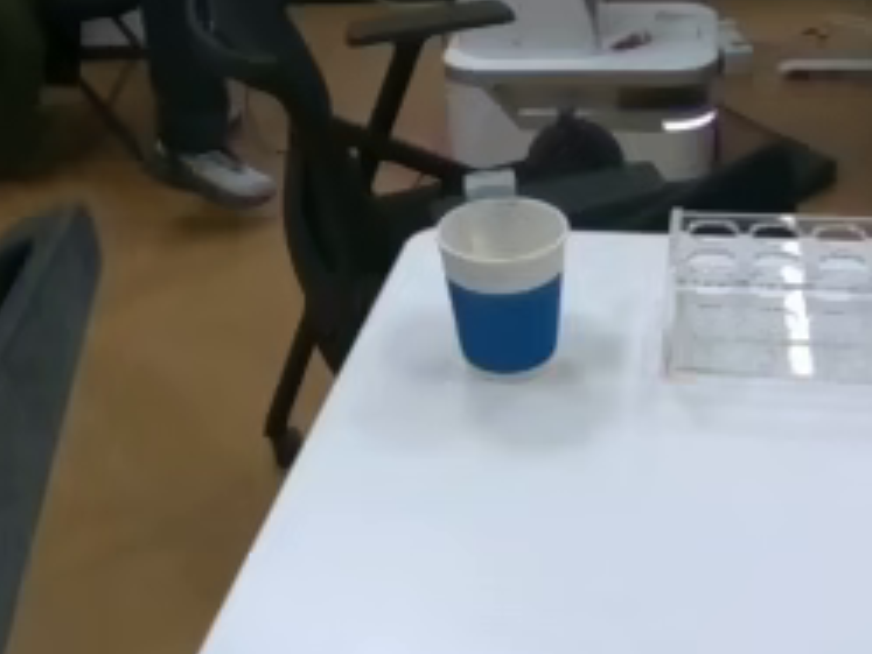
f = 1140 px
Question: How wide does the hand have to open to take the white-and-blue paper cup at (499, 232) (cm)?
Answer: Around 6.4 cm, I'd say.

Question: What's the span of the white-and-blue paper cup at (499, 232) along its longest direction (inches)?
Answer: I'd say 4.1 in.

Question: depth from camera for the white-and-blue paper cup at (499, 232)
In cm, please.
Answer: It's 69.0 cm away.

